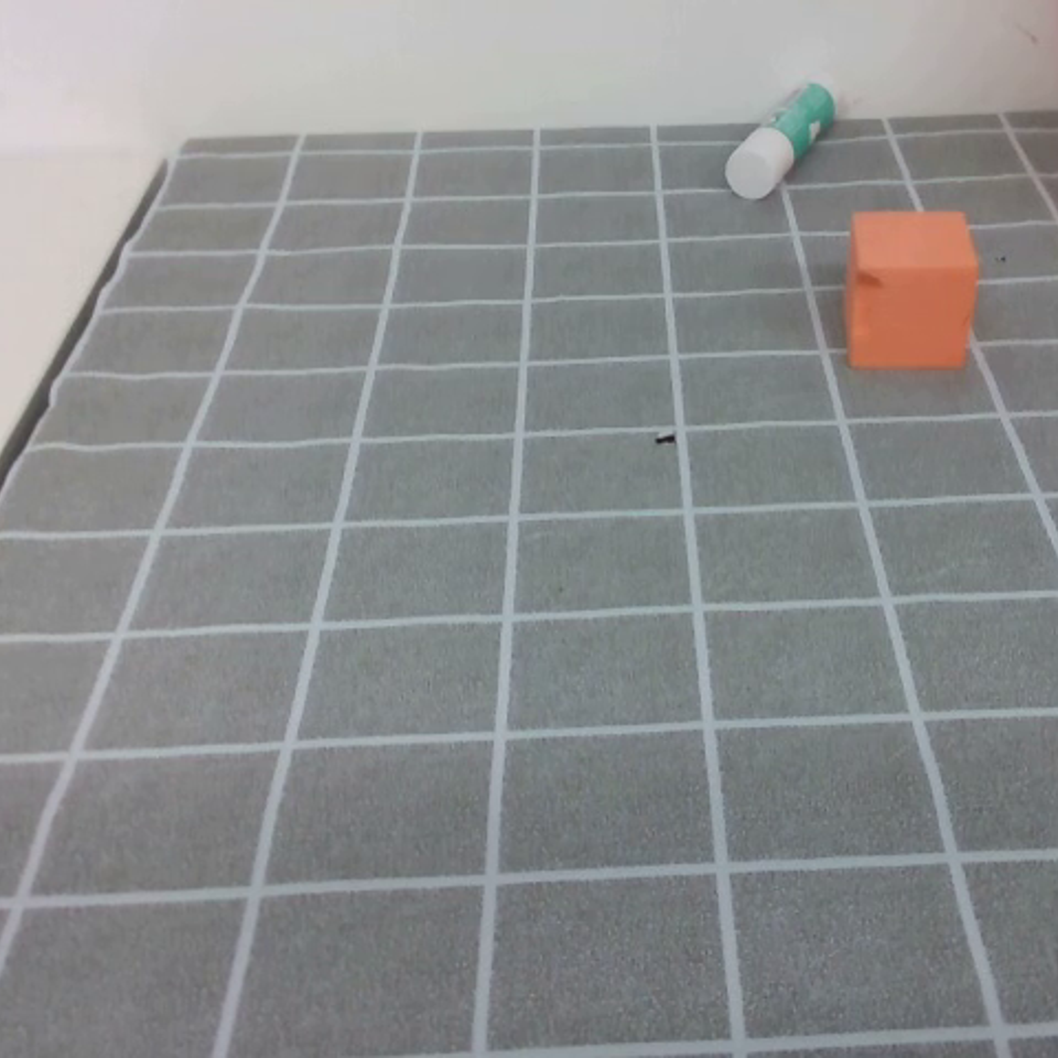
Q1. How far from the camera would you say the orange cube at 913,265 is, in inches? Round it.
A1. 16 in

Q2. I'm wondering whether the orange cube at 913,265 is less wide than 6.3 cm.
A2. yep

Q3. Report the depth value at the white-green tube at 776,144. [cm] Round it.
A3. 53 cm

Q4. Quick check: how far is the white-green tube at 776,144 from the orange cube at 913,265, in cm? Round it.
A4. 14 cm

